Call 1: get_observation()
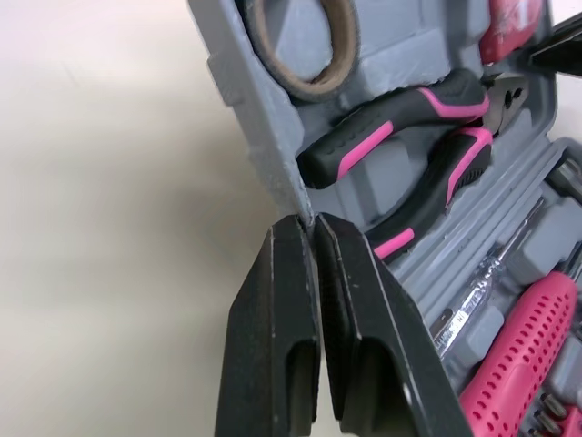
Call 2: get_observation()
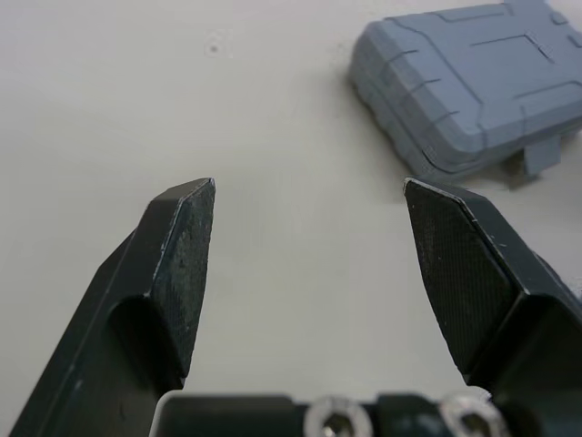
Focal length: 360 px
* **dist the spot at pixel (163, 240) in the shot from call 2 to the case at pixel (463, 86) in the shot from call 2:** 21 cm.
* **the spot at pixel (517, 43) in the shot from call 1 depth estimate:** 17 cm.
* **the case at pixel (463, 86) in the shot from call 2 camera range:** 21 cm.
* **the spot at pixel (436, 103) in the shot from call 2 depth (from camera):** 20 cm.
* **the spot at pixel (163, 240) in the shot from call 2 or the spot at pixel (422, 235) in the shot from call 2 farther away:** The spot at pixel (422, 235) in the shot from call 2.
